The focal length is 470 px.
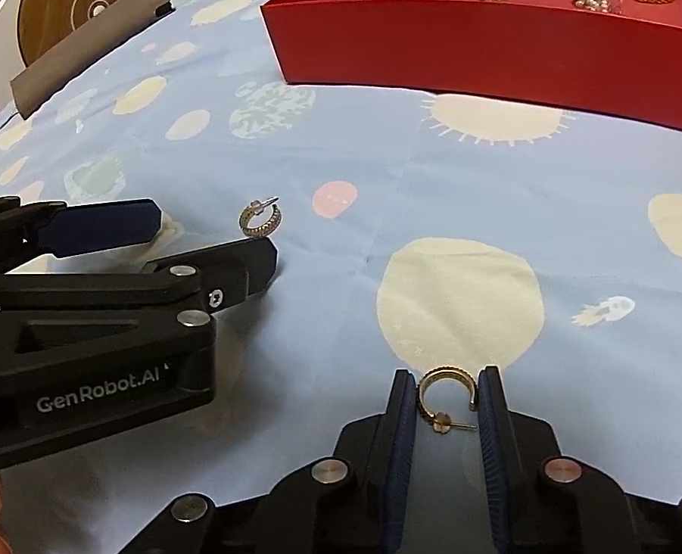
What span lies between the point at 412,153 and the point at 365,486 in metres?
0.142

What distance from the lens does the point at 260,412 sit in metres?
0.138

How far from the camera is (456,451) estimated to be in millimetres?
115

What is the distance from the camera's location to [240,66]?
0.917 feet

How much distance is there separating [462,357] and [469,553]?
5.6cm

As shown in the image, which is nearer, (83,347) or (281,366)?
(83,347)

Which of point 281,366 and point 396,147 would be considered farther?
point 396,147

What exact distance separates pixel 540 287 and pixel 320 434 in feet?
0.263

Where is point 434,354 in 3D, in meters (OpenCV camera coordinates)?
(0.027, 0.023, 0.133)

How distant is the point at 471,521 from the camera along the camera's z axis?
103 millimetres

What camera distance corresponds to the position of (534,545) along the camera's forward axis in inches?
2.32

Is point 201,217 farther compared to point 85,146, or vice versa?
point 85,146

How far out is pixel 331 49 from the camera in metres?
0.212

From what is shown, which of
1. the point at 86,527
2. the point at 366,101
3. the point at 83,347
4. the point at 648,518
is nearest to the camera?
the point at 648,518

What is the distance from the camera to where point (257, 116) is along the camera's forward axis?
234 millimetres

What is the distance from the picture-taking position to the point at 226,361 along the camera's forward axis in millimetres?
152

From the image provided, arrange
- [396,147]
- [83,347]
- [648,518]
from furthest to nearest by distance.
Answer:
[396,147], [83,347], [648,518]

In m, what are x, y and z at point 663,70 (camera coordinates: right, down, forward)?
(0.123, -0.083, 0.138)

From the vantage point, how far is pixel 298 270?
0.165 meters

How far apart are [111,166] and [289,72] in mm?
120

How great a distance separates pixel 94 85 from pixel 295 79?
0.246 meters

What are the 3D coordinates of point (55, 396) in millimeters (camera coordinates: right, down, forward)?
(-57, 23, 77)

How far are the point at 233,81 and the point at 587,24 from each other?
207 mm
